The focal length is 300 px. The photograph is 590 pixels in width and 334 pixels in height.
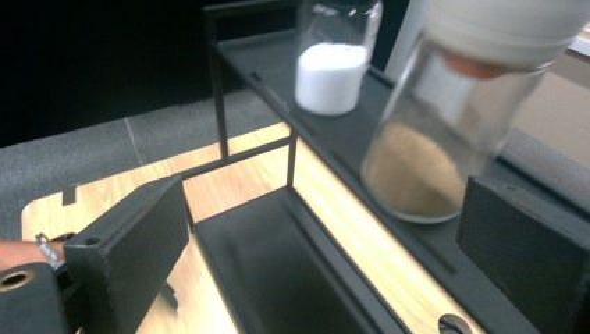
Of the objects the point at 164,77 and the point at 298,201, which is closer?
the point at 298,201

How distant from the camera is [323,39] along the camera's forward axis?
0.746ft

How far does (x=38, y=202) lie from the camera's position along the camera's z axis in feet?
1.750

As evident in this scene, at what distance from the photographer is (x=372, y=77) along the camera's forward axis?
0.324 meters

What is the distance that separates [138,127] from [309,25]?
1696 millimetres

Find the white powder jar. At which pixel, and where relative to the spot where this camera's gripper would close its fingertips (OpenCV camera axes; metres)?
(333, 63), offset (0.021, -0.087, 0.122)

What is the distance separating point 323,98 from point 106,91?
1.353m

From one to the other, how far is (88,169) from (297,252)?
53.24 inches

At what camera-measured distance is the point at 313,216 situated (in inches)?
20.46

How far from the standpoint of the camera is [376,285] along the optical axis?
17.41 inches

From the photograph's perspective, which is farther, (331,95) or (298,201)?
(298,201)

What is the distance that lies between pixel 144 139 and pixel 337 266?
1.467 metres

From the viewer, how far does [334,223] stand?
52.0 centimetres

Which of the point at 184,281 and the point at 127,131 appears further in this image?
the point at 127,131

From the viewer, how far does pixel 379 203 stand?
0.652 feet

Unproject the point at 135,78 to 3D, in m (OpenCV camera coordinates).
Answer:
(-0.704, -0.391, 1.334)

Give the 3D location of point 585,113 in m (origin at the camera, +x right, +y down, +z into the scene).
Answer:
(1.232, -0.226, 1.276)

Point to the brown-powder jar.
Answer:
(439,139)

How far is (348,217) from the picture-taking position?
0.530 m
